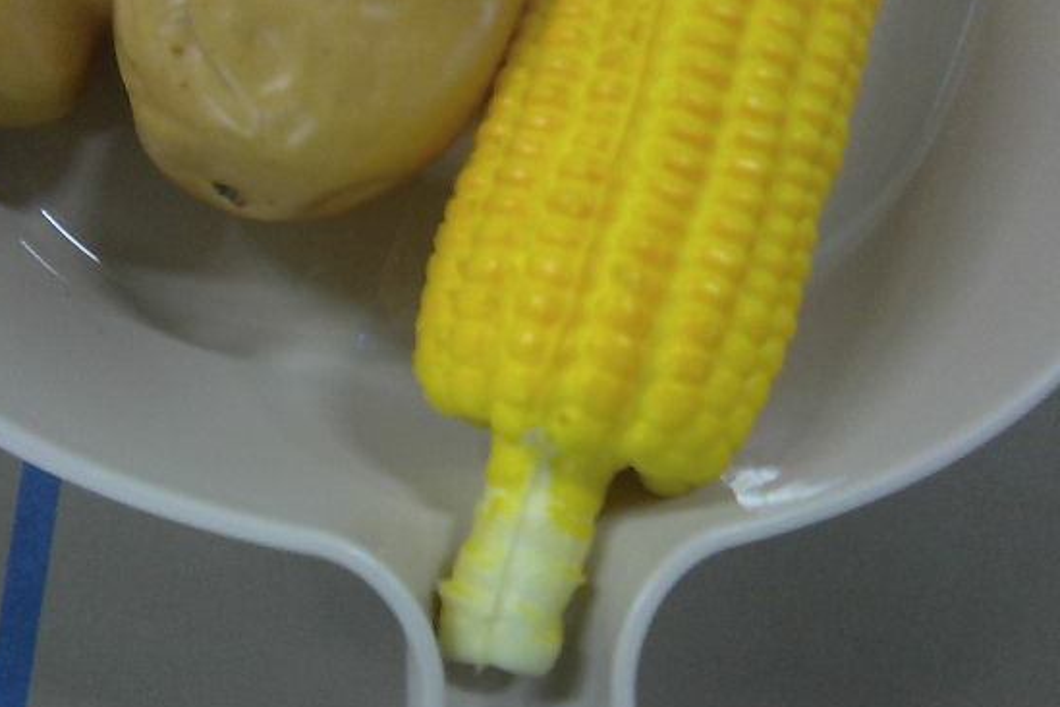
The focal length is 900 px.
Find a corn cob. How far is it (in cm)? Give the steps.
Location: (620, 267)
Endpoints: (446, 216), (796, 314)
Span in the image = √((796 - 446)² + (314 - 216)²) = 363 px
Actual span ≈ 5.2 cm
Depth = focal length × actual span / span in the image = 900 × 5.2 / 363 = 12.9 cm
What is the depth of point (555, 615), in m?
0.122
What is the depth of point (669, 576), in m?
0.118
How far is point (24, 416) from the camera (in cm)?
11.2
